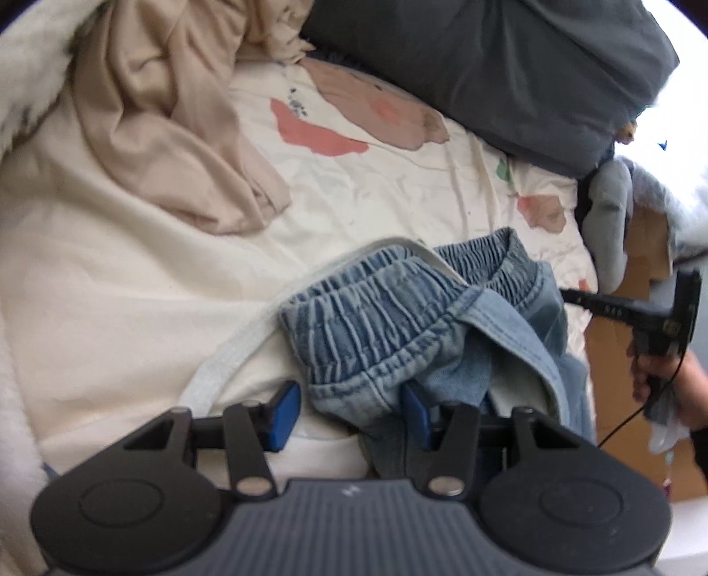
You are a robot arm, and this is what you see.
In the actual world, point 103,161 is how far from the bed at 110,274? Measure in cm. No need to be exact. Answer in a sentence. Measured point to point, point 103,161 and the bed at 110,274 are 5 centimeters apart.
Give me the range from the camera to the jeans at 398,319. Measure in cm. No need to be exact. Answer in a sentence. The jeans at 398,319 is at a depth of 14 centimeters.
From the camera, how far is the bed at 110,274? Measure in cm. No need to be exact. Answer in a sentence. From the viewpoint of this photo, the bed at 110,274 is 10 centimeters away.
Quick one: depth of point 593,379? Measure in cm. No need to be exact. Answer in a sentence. The depth of point 593,379 is 67 centimeters.
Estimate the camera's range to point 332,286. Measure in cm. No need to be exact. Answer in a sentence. Point 332,286 lies at roughly 15 centimeters from the camera.
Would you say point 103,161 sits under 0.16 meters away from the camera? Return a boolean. True
